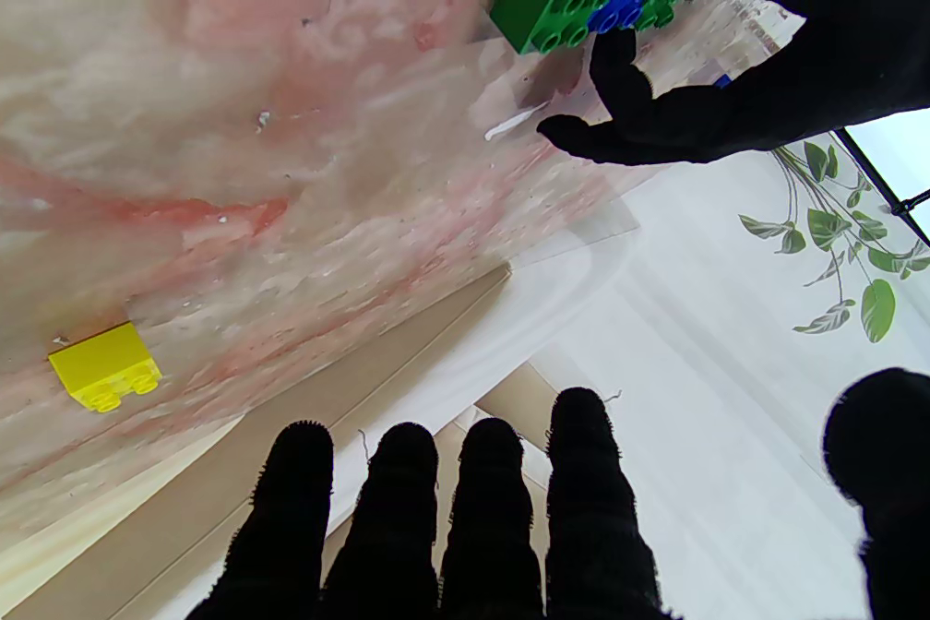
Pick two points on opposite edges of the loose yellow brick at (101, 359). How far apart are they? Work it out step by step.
Real size ~ 3.0 cm
Edges: (90, 336), (121, 398)
Size in the image = sqrt((121 - 90)**2 + (398 - 336)**2) = 69 px
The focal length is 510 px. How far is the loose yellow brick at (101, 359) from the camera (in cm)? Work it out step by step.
Depth = focal length * real size / size in the image = 510 * 3.0 / 69 = 22.2 cm
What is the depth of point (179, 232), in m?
0.18
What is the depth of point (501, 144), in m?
0.29
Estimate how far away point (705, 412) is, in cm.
68.4
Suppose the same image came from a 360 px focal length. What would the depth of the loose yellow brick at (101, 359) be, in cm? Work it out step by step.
Depth = focal length * real size / size in the image = 360 * 3.0 / 69 = 15.7 cm
